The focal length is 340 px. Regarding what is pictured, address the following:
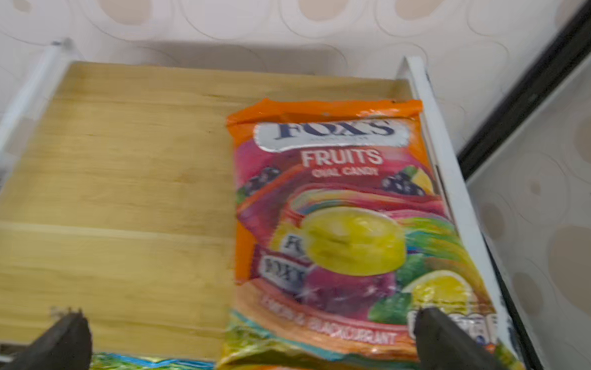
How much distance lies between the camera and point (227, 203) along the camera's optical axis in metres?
0.218

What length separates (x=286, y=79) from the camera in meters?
0.273

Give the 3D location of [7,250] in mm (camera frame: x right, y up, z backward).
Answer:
(-171, -37, -184)

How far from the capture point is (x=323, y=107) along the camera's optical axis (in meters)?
0.243

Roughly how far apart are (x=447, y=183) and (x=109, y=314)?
0.667 ft

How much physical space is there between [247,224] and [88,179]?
0.388 ft

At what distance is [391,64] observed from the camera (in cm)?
46.5

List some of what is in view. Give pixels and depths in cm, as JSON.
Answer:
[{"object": "shelf", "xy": [110, 204], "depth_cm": 20.6}, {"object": "orange packet", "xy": [338, 225], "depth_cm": 17.7}]

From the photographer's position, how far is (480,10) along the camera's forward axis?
0.410 m

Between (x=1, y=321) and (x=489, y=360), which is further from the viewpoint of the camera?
(x=1, y=321)

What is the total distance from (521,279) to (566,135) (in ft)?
0.753

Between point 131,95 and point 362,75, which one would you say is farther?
point 362,75

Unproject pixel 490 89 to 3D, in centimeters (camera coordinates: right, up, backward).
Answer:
(29.2, 14.0, -53.6)

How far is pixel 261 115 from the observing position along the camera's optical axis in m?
0.229

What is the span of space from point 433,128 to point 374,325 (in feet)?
0.413

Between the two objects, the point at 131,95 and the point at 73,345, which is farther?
the point at 131,95

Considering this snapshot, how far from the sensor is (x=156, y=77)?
261mm

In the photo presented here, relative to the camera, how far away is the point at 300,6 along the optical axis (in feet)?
1.208
